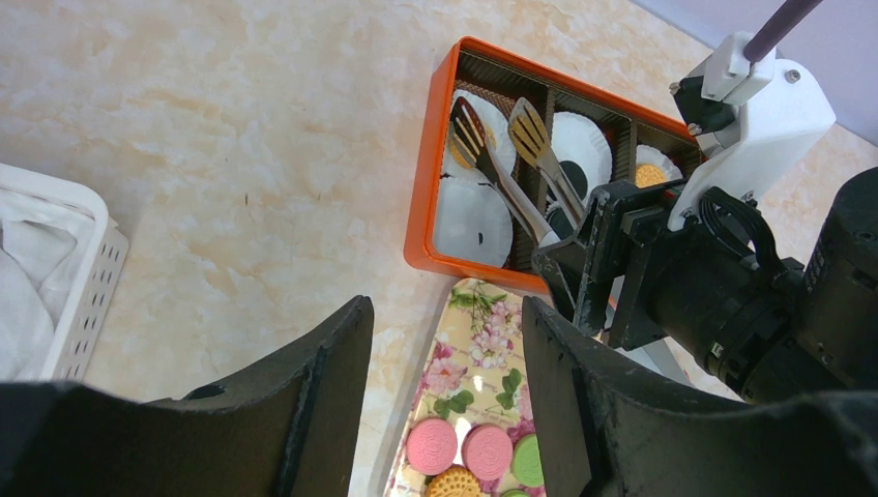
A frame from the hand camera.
Comparing the orange box at 479,67 with the floral tray at 473,392, which one lies closer to the fingertips of the gripper?
A) the orange box B) the floral tray
B
For alignment with the gripper, which side of the frame should the green cookie at 525,458 be shifted toward?
A) left B) right
A
fingertips past the pink cookie at 431,442 after moving the gripper 7 centimeters forward?
A) No B) Yes
B
Tell me if the gripper is on the right or left side of the pink cookie at 431,442 as shown in the photo.
A) right B) left
A
As seen in the frame, should the green cookie at 525,458 be carried up or down to reach the orange box at 479,67?
A) up B) down
A
